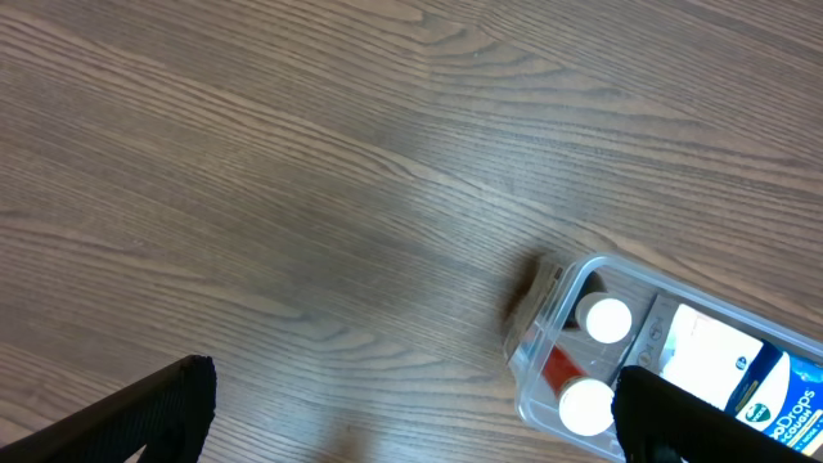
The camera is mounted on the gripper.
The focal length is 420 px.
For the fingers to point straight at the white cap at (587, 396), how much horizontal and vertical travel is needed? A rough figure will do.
Go 10 cm to the right and 12 cm down.
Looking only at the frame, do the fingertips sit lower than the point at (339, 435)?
No.
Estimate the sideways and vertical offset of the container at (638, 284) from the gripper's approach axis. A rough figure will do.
The in-plane displacement from the gripper axis to the container at (638, 284) amounts to 21 cm to the right and 14 cm down.
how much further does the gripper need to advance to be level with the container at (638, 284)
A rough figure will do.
About 25 cm, forward only.
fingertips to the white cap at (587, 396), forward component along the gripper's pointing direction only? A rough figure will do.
Roughly 11 cm ahead of the tips.
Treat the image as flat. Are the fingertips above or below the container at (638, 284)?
In the image, the fingertips are below the container at (638, 284).
